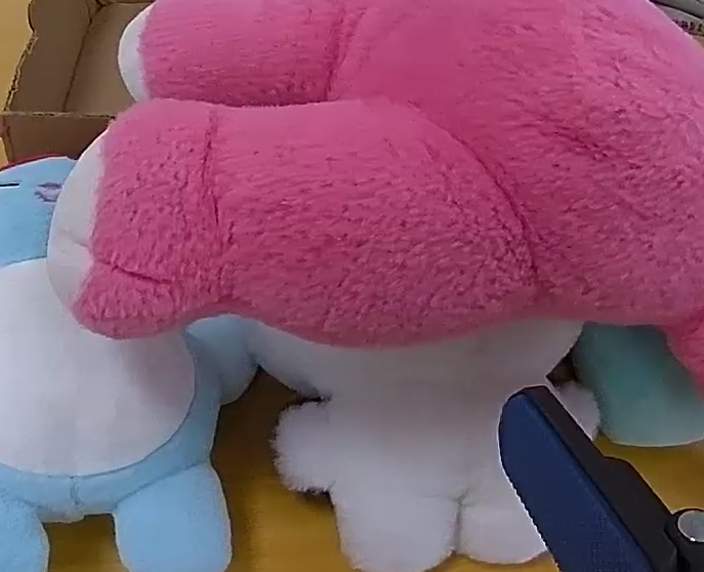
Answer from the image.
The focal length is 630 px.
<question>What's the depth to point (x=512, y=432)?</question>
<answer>about 4.5in</answer>
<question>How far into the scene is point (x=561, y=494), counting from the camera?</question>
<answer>about 3.7in</answer>
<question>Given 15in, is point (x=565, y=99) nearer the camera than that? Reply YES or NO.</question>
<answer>YES</answer>
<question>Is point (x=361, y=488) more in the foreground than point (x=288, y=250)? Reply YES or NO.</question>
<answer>NO</answer>
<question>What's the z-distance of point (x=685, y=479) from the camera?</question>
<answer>about 11.7in</answer>
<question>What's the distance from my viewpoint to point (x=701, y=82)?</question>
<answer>about 6.3in</answer>
